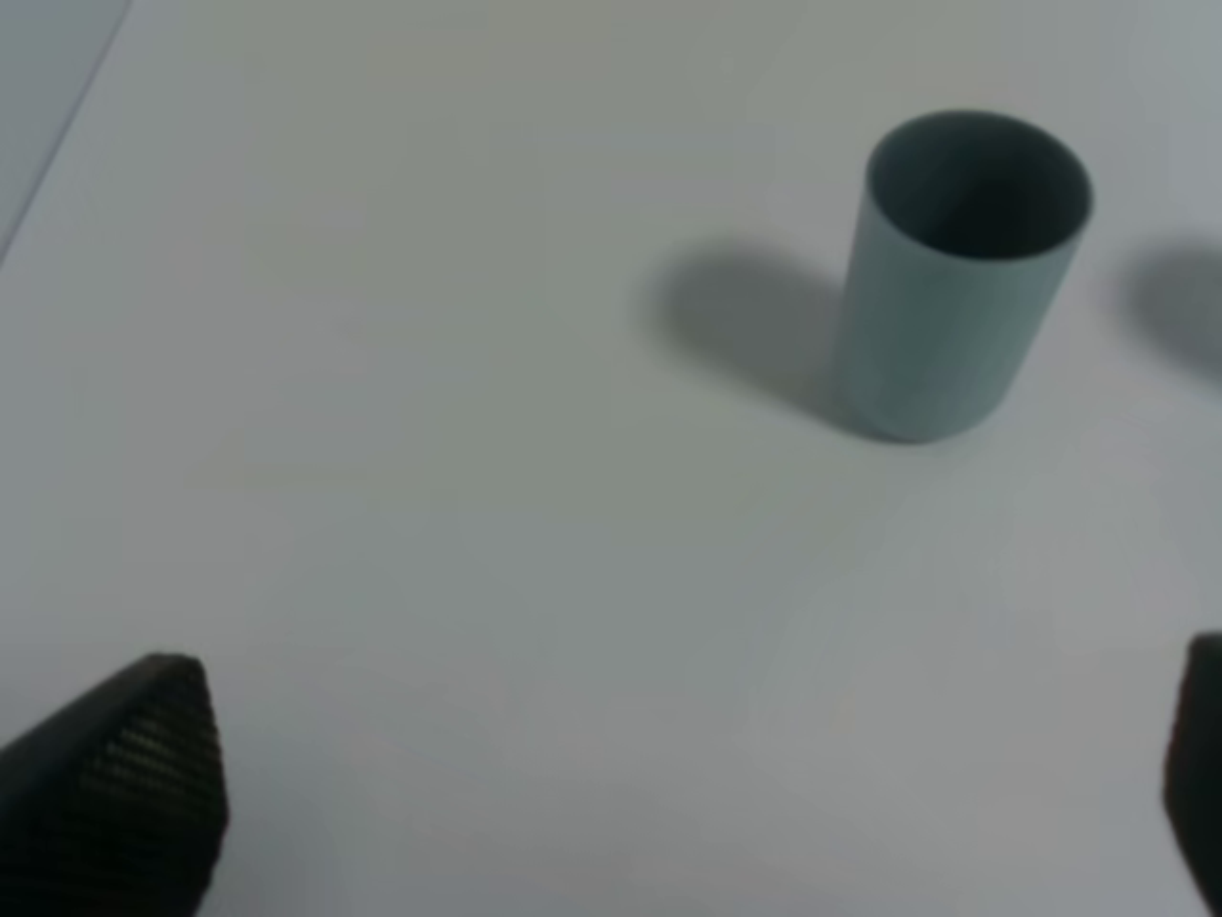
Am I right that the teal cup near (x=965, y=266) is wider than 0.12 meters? no
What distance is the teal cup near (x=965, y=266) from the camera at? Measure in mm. The camera sees the teal cup near (x=965, y=266) at a depth of 339 millimeters.
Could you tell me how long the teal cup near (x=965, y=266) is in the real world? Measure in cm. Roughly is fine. Lengthwise, the teal cup near (x=965, y=266) comes in at around 11 centimeters.
